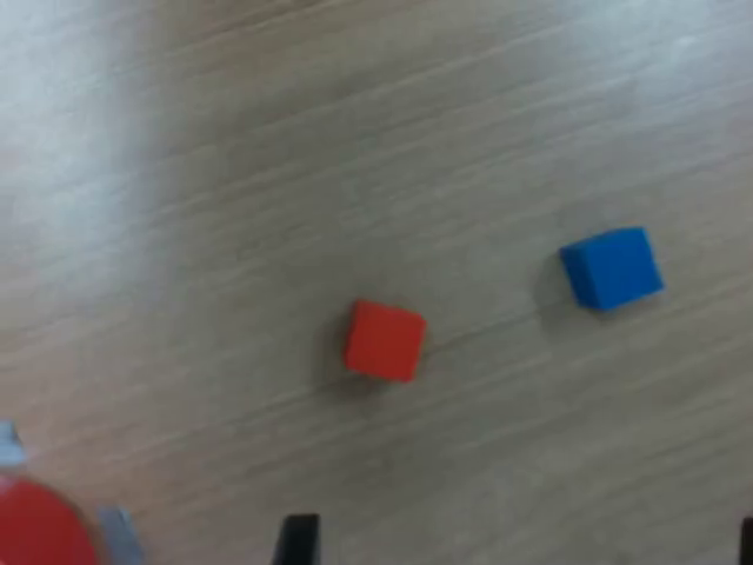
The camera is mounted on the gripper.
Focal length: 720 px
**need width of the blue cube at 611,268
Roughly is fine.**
I'd say 0.03 metres.

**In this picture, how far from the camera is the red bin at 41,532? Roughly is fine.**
The depth is 0.24 metres.

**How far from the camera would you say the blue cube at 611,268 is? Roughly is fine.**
The blue cube at 611,268 sits about 0.27 metres away.

